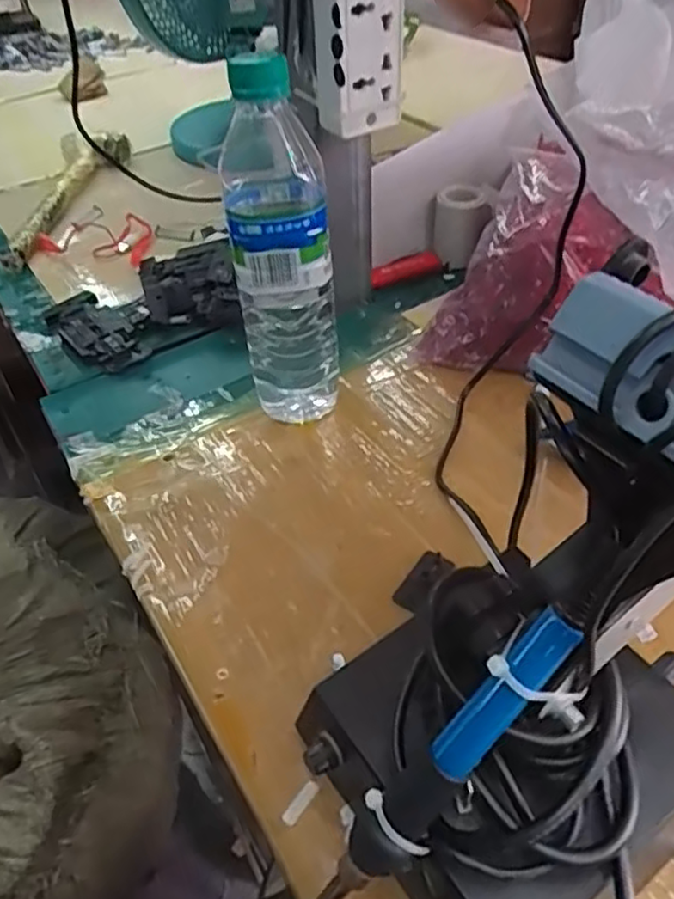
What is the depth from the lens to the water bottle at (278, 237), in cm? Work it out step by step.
Edge pixels: (257, 51), (300, 423)
Physical span across the view ≈ 23.9 cm
Span in pixels = √((300 - 257)² + (423 - 51)²) = 374 px
Focal length ≈ 670 px
Distance from the camera = focal length · physical span / span in pixels = 670 · 23.9 / 374 = 42.8 cm
